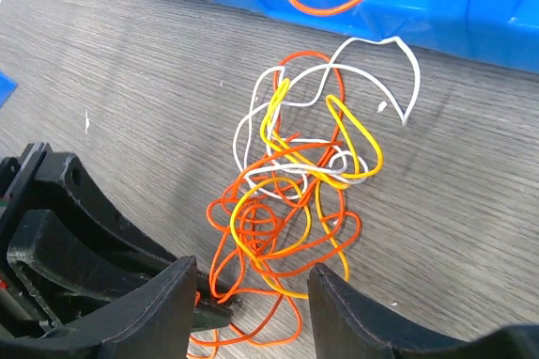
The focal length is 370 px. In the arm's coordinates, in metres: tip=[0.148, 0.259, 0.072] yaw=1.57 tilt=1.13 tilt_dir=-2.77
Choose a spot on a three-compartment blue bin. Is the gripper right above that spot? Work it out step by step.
Three-compartment blue bin: at (512, 33)
Going straight down, the gripper lands at: (318, 270)
Offset right in the picture ≈ 0.092 m
Offset up in the picture ≈ 0.070 m
Picture right, in the arm's axes = (cos(yaw), sin(yaw)) = (cos(1.57), sin(1.57)) = (0.001, 1.000)
Picture up, in the arm's axes = (-sin(yaw), cos(yaw)) = (-1.000, 0.001)
Move = offset right × picture right + offset up × picture up = 0.092 × (0.001, 1.000) + 0.070 × (-1.000, 0.001) = (-0.070, 0.092) m
New position = tip + move = (0.148, 0.259) + (-0.070, 0.092) = (0.078, 0.351) m
Length of the move = √((-0.070)² + 0.092²) = 0.116 m
Lined up (within 0.02 m)? 0.116 ≥ 0.02, so no
